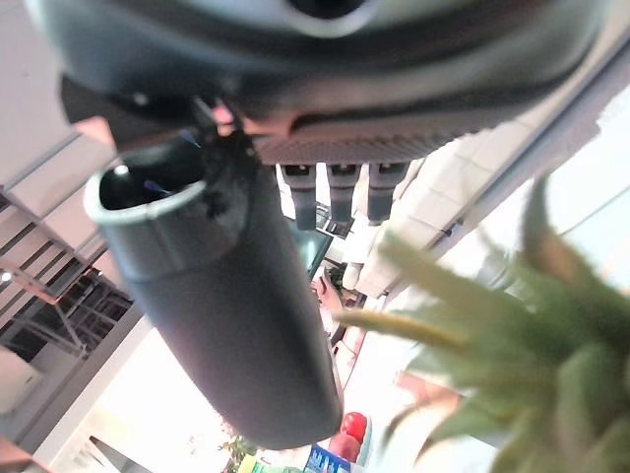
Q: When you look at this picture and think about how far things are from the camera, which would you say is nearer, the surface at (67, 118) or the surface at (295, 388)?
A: surface at (67, 118)
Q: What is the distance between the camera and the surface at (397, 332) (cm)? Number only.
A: 14.3
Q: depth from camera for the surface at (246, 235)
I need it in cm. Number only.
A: 6.0
